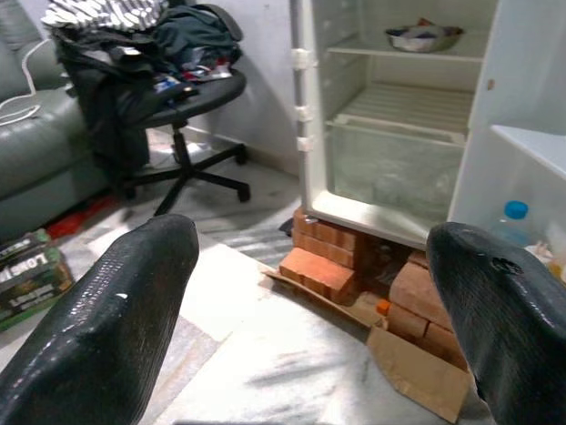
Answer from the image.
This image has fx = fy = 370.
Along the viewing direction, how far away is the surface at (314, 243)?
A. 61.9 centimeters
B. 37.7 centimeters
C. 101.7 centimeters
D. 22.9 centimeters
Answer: C. 101.7 centimeters
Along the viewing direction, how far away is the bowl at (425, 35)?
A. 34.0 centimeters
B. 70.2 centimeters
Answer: B. 70.2 centimeters
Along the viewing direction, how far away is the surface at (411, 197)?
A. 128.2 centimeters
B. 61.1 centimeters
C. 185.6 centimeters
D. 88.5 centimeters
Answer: D. 88.5 centimeters
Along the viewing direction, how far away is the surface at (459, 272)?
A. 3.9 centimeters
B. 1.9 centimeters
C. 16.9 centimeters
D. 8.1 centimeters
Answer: D. 8.1 centimeters
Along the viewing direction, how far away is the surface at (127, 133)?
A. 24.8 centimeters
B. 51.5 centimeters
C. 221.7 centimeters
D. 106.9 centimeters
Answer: D. 106.9 centimeters
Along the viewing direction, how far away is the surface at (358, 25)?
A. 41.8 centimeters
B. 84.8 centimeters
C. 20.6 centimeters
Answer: B. 84.8 centimeters
